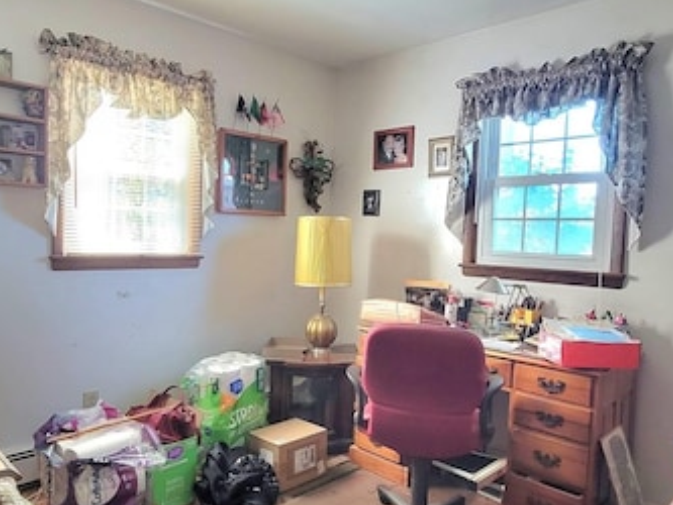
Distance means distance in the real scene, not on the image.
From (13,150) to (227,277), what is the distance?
1397 millimetres

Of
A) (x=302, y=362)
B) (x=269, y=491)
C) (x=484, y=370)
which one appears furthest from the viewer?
(x=302, y=362)

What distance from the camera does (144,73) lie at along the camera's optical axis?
112 inches

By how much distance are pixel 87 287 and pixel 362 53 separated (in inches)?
89.7

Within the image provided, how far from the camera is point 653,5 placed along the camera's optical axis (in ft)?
8.43

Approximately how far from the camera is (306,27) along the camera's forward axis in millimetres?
3141

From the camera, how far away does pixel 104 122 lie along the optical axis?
2760 millimetres

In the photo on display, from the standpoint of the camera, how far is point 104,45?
268 cm

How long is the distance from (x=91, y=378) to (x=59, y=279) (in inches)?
22.0

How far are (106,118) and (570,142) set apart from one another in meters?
2.43

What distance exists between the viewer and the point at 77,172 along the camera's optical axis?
2.67m

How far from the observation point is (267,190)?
3546mm

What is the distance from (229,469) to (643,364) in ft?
6.50

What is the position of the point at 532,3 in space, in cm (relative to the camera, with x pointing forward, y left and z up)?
(279, -96, 124)

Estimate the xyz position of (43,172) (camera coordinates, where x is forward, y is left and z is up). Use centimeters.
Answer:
(250, 142, 38)

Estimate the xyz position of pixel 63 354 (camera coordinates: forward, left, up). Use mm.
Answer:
(2621, 1400, -524)

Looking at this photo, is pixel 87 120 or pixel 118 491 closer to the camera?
pixel 118 491

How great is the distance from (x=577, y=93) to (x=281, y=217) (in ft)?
6.18

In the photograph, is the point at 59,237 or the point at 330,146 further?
the point at 330,146

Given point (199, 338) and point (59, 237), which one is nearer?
point (59, 237)

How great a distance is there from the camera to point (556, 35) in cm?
286

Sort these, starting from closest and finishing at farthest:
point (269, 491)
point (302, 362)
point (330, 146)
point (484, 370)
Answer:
1. point (484, 370)
2. point (269, 491)
3. point (302, 362)
4. point (330, 146)

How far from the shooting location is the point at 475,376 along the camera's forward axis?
77.9 inches
